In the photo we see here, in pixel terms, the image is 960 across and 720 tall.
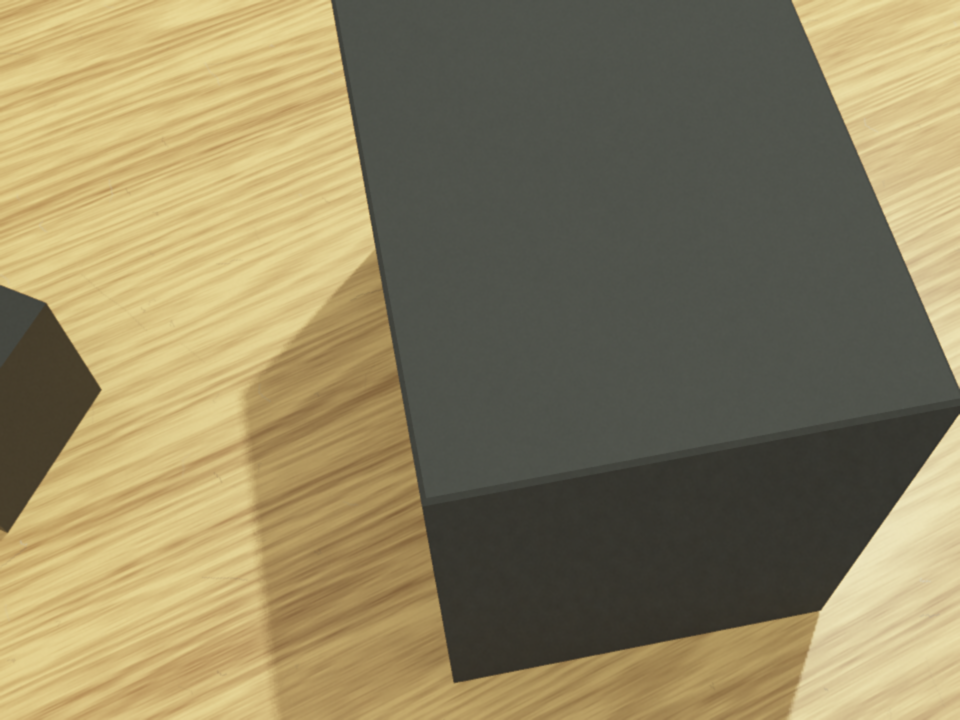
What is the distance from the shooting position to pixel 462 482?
172mm

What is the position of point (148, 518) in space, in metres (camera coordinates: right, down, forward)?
(-0.075, 0.036, 0.276)

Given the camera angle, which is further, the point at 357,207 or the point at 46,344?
the point at 357,207

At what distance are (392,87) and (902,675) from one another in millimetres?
159

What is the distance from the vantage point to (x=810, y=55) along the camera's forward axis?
0.21 metres

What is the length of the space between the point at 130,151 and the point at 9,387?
94 millimetres

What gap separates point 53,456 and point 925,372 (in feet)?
0.64

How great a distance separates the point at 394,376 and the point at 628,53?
0.361ft

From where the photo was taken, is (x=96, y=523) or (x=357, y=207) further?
(x=357, y=207)

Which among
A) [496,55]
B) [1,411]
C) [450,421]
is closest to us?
[450,421]

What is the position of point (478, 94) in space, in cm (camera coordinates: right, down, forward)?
(0.0, -4.5, 20.6)

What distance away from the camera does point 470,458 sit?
0.569ft

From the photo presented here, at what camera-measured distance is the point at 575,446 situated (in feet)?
0.57

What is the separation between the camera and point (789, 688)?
0.25 m

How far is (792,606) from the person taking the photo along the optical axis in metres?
0.25

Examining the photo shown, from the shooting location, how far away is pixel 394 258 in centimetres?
19.0

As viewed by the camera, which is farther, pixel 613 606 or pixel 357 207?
pixel 357 207

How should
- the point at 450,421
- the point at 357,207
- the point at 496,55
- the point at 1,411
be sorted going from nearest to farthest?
the point at 450,421, the point at 496,55, the point at 1,411, the point at 357,207

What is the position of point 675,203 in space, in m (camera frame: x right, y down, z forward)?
(0.031, -0.025, 0.194)

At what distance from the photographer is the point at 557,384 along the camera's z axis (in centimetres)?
17.9

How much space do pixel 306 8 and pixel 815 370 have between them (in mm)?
223

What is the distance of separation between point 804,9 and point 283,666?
0.23 m

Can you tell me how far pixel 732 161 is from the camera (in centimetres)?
19.8
